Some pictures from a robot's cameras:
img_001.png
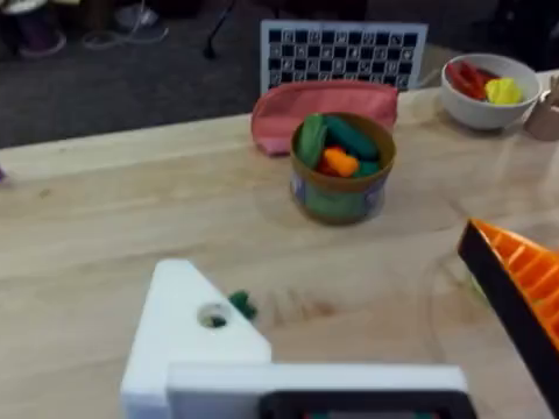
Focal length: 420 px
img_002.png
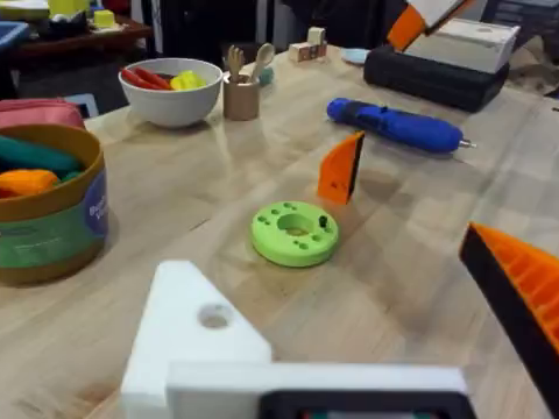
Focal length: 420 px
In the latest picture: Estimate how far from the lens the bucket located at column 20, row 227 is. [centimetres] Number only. 33
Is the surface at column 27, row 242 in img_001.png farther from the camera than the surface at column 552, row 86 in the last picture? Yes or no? no
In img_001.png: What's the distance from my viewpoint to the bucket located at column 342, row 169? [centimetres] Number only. 55
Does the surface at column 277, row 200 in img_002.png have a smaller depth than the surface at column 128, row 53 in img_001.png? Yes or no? yes
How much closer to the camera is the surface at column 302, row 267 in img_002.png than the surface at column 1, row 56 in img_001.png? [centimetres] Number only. 244
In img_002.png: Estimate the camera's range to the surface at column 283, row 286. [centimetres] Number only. 39
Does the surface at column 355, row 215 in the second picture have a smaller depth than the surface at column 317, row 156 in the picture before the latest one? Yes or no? yes
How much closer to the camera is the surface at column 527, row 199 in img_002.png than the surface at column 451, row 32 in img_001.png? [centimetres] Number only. 227
